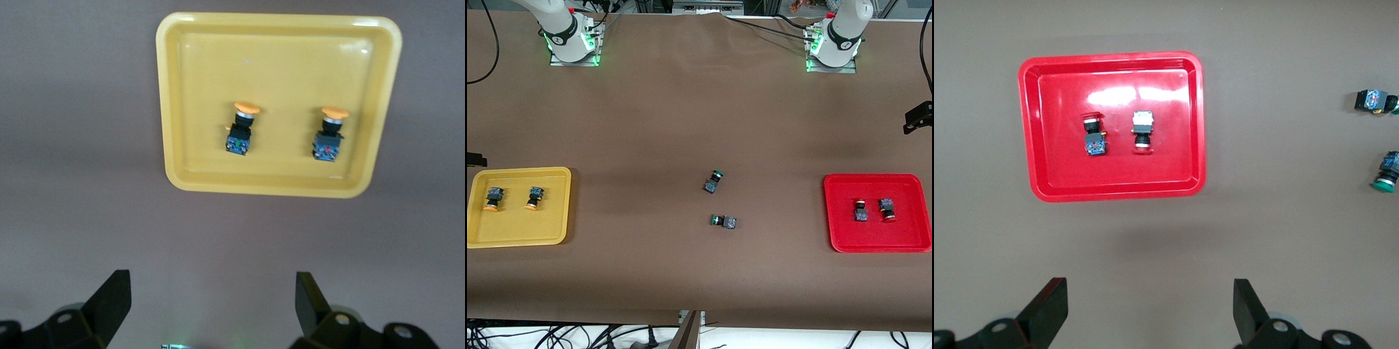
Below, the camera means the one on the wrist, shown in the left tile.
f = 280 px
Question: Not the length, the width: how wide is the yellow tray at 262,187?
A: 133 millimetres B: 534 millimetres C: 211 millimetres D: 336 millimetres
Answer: D

